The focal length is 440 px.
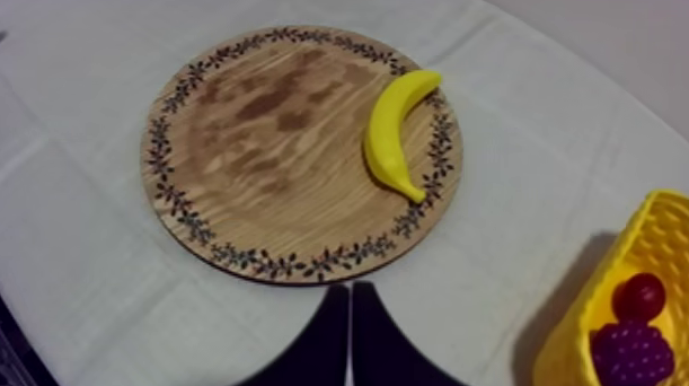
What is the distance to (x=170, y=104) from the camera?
40.7cm

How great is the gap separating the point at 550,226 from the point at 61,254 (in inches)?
17.71

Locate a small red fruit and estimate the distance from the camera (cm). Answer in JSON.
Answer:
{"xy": [639, 296], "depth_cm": 31.5}

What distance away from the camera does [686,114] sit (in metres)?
0.468

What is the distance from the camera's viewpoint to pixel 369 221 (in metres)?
0.359

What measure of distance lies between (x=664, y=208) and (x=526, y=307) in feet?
0.505

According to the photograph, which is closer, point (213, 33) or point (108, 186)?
point (108, 186)

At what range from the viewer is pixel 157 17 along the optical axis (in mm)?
492

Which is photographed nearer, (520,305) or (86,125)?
(520,305)

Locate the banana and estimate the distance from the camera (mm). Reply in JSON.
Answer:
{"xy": [391, 136], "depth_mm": 379}

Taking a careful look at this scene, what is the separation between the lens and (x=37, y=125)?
0.389m

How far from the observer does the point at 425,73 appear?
0.419 metres

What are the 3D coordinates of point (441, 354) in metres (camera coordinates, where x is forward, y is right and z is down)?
(0.315, 0.074, 0.125)

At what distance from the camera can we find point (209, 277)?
0.330m

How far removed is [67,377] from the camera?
0.270 metres

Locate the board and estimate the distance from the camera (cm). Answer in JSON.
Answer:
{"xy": [259, 152], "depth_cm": 39.4}

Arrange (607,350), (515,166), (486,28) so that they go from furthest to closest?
1. (486,28)
2. (515,166)
3. (607,350)

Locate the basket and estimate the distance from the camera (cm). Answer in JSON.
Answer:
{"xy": [664, 248], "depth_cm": 33.2}

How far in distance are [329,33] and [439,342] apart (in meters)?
0.351

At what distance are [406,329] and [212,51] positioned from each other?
1.143ft

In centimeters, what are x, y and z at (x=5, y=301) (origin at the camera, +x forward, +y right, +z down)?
(29.1, -29.9, 9.4)
